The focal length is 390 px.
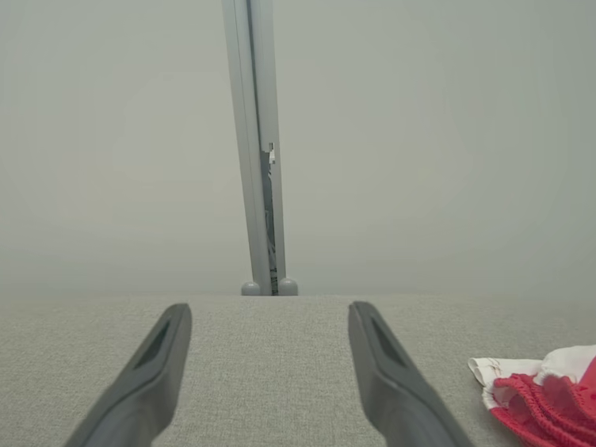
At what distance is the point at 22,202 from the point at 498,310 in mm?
830

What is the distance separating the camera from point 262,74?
672mm

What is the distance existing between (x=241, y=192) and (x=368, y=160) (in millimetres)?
230

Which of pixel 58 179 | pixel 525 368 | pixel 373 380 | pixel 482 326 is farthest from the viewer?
pixel 58 179

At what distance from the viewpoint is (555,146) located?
68.5 centimetres

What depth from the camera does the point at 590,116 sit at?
669 millimetres

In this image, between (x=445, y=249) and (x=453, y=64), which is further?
(x=445, y=249)

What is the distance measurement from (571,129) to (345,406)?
2.055 ft

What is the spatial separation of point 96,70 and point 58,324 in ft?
1.489

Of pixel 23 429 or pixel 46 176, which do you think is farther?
pixel 46 176

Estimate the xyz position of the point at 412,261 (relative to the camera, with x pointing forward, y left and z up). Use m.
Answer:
(0.756, -0.214, -0.074)

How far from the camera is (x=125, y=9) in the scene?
2.098ft

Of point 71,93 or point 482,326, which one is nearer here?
point 482,326

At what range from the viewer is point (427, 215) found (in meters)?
0.728

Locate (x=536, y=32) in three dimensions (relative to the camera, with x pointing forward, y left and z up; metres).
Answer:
(0.639, -0.349, 0.279)

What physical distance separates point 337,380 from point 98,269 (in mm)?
645

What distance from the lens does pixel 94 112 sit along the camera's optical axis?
68.5cm

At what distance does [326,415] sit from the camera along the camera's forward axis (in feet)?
0.905

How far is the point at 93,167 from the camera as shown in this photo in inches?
28.07

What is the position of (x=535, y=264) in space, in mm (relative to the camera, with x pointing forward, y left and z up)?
(749, -435, -77)

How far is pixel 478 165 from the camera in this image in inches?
27.55

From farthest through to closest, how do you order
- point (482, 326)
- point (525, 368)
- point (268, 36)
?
point (268, 36) → point (482, 326) → point (525, 368)

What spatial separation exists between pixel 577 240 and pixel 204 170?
26.69 inches
